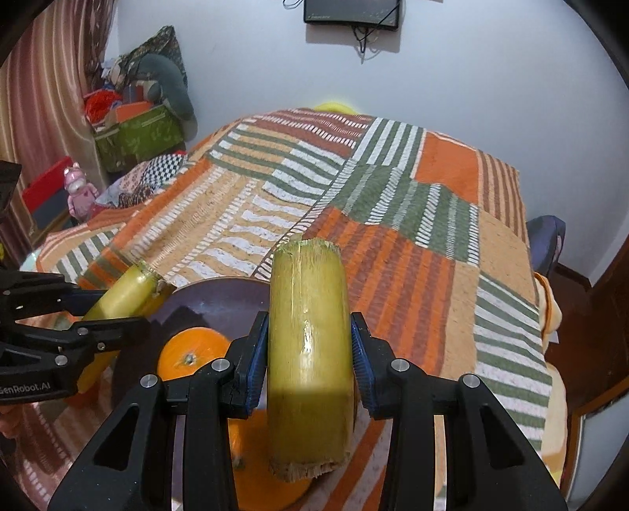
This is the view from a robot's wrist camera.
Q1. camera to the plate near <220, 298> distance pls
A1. 19.7 centimetres

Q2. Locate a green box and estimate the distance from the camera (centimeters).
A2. <137, 137>, 95.8 centimetres

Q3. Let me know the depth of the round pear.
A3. no round pear visible

